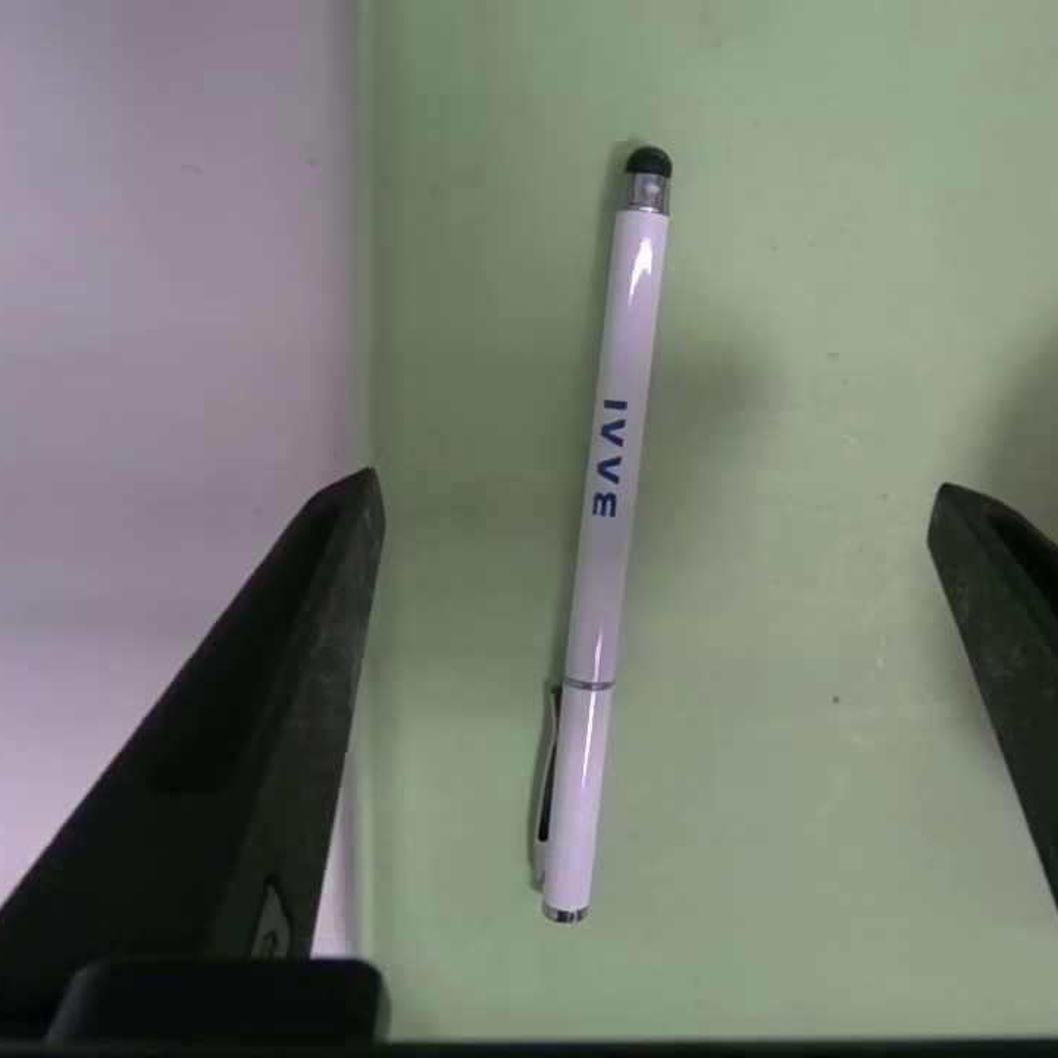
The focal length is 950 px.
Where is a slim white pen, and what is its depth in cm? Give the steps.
Location: (570, 813)
Edge pixels: (557, 922), (647, 147)
Apparent size = sqrt((647 - 557)^2 + (922 - 147)^2) = 780 px
Physical size ≈ 14.6 cm
Distance from the camera = focal length * physical size / apparent size = 950 * 14.6 / 780 = 17.8 cm
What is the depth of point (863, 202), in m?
0.168
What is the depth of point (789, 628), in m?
0.180
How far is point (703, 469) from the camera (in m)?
0.175
